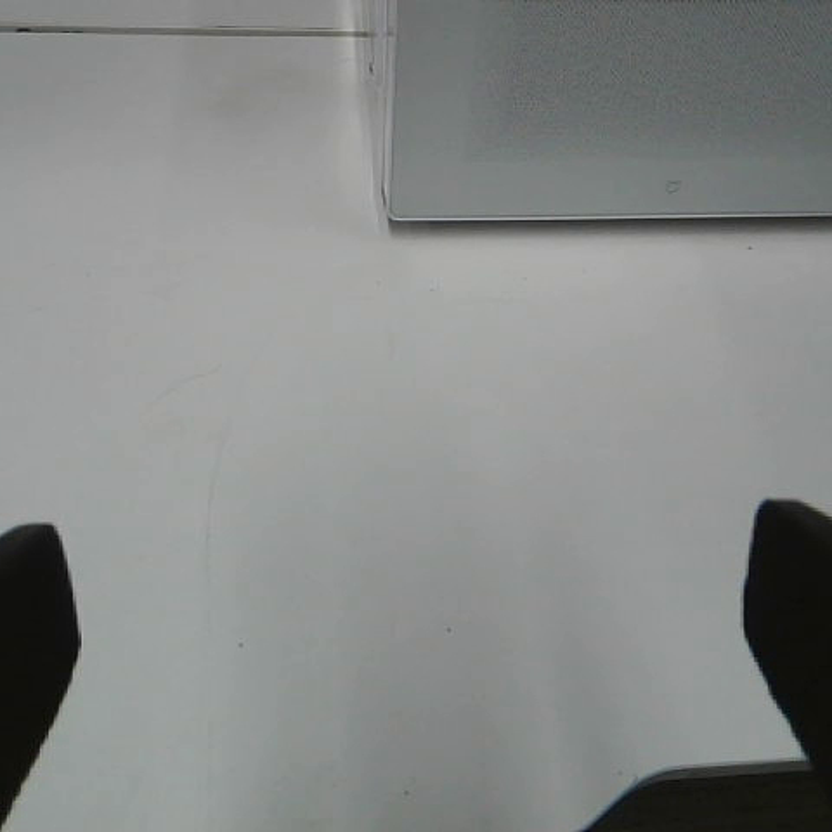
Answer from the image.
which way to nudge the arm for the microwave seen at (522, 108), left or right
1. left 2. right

2

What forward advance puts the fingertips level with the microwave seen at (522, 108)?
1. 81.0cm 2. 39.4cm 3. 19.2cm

2

